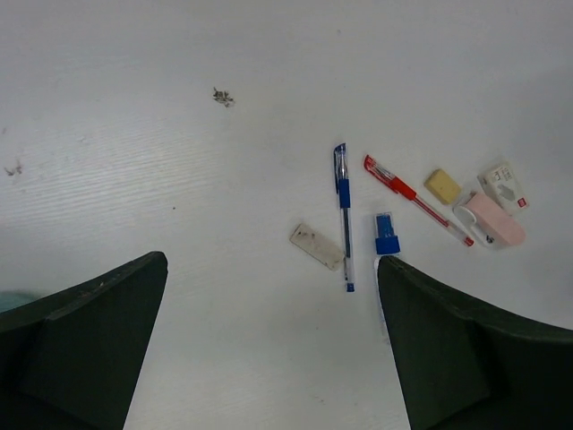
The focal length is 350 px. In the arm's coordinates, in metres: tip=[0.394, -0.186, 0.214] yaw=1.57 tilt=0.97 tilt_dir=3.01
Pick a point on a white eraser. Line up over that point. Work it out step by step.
White eraser: at (317, 245)
Where the gripper would land: (240, 253)
Error right in the image ~ 0.073 m
Error up in the image ~ 0.007 m
Image right, in the arm's axes = (cos(yaw), sin(yaw)) = (cos(1.57), sin(1.57)) = (0.001, 1.000)
Image up, in the arm's axes = (-sin(yaw), cos(yaw)) = (-1.000, 0.001)
Move = error right * image right + error up * image up = 0.073 * (0.001, 1.000) + 0.007 * (-1.000, 0.001) = (-0.007, 0.073) m
New position = tip + move = (0.394, -0.186) + (-0.007, 0.073) = (0.387, -0.113) m
Distance to move = sqrt((-0.007)**2 + 0.073**2) = 0.073 m
Lined up before the move (within 0.02 m)? 0.073 >= 0.02, so no
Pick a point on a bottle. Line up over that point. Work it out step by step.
Bottle: at (387, 235)
Where the gripper would land: (240, 253)
Error right in the image ~ 0.140 m
Error up in the image ~ 0.018 m
Image right, in the arm's axes = (cos(yaw), sin(yaw)) = (cos(1.57), sin(1.57)) = (0.001, 1.000)
Image up, in the arm's axes = (-sin(yaw), cos(yaw)) = (-1.000, 0.001)
Move = error right * image right + error up * image up = 0.140 * (0.001, 1.000) + 0.018 * (-1.000, 0.001) = (-0.018, 0.140) m
New position = tip + move = (0.394, -0.186) + (-0.018, 0.140) = (0.376, -0.046) m
Distance to move = sqrt((-0.018)**2 + 0.140**2) = 0.141 m
Lined up before the move (within 0.02 m)? 0.141 >= 0.02, so no
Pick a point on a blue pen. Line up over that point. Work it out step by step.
Blue pen: at (342, 215)
Where the gripper would land: (240, 253)
Error right in the image ~ 0.101 m
Error up in the image ~ 0.038 m
Image right, in the arm's axes = (cos(yaw), sin(yaw)) = (cos(1.57), sin(1.57)) = (0.001, 1.000)
Image up, in the arm's axes = (-sin(yaw), cos(yaw)) = (-1.000, 0.001)
Move = error right * image right + error up * image up = 0.101 * (0.001, 1.000) + 0.038 * (-1.000, 0.001) = (-0.038, 0.101) m
New position = tip + move = (0.394, -0.186) + (-0.038, 0.101) = (0.356, -0.085) m
Distance to move = sqrt((-0.038)**2 + 0.101**2) = 0.108 m
Lined up before the move (within 0.02 m)? 0.108 >= 0.02, so no
